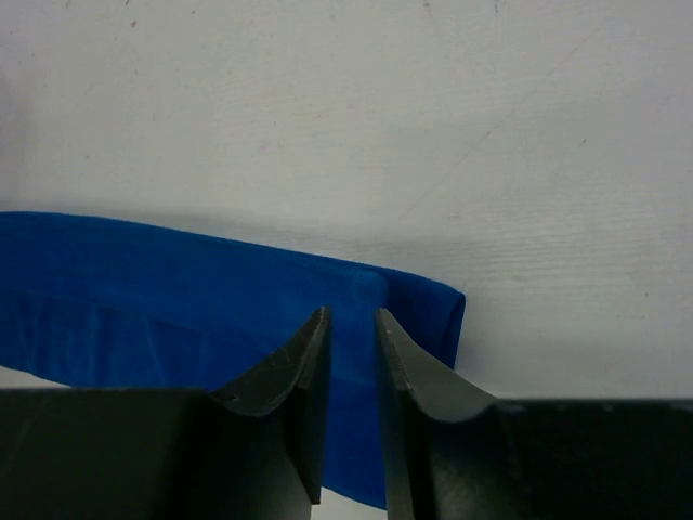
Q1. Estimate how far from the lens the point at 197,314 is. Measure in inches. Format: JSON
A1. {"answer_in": 11.4}

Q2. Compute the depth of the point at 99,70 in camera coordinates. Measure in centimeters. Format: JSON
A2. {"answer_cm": 38.6}

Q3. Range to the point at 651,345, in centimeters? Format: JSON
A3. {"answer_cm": 19.7}

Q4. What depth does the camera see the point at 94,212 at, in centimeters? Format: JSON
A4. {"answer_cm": 37.0}

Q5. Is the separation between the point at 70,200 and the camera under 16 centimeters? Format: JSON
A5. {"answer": false}

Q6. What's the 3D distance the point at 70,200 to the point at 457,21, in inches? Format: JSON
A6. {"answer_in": 14.1}

